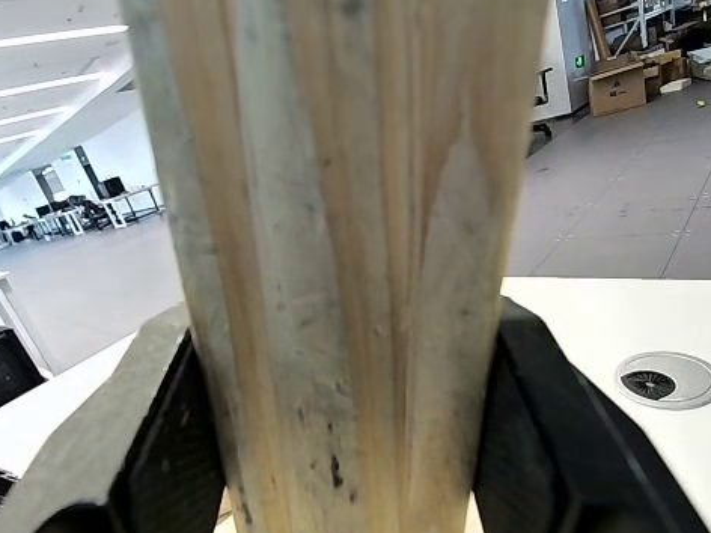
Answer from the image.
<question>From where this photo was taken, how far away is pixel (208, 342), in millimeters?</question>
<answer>64 millimeters</answer>
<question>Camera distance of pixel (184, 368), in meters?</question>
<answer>0.064 meters</answer>
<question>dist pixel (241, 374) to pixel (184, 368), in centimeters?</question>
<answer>0.8 centimeters</answer>
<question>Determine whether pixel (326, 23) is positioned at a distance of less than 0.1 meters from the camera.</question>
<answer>yes</answer>
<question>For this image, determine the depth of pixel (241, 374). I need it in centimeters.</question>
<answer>6.5 centimeters</answer>
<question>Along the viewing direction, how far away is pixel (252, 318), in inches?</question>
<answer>2.4 inches</answer>
